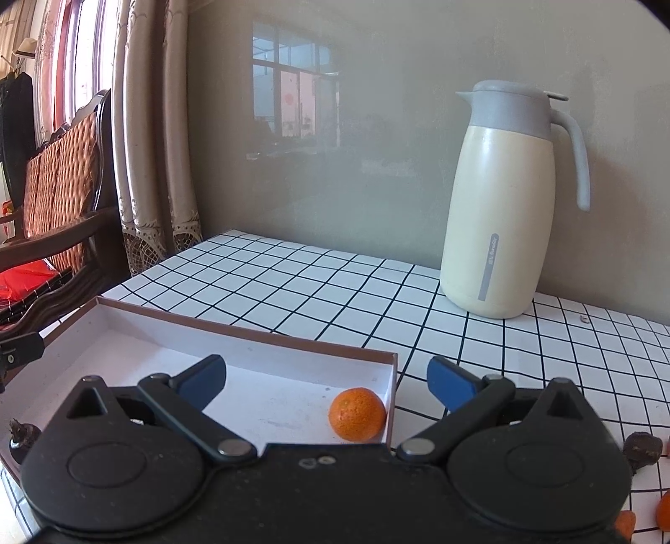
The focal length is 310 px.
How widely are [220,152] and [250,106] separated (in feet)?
0.409

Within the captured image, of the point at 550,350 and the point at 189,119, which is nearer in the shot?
the point at 550,350

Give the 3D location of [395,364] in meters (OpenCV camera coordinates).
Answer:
(0.049, 0.057, 0.215)

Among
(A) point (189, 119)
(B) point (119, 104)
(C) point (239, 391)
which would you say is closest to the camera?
(C) point (239, 391)

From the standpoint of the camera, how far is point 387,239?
0.500 m

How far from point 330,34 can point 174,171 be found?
398 mm

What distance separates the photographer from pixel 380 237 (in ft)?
1.653

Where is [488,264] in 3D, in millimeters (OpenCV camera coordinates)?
(175, -21, 310)

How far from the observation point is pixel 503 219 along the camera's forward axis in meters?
0.285

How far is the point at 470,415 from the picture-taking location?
6.7 centimetres

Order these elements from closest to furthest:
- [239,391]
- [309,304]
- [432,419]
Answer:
[432,419] → [239,391] → [309,304]

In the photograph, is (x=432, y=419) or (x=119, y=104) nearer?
(x=432, y=419)

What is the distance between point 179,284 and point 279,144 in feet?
0.988

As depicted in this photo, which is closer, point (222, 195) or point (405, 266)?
point (405, 266)

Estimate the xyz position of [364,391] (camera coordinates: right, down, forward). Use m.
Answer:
(0.025, 0.073, 0.205)

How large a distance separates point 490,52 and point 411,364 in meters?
0.426

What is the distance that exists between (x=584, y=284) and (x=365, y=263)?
357 millimetres

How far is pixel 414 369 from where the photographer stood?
27.4cm

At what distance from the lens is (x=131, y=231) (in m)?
0.588

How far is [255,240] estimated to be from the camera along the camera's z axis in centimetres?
56.4

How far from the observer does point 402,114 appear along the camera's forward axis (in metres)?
0.404

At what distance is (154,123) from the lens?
0.507 meters

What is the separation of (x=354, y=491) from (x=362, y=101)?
1.627 feet
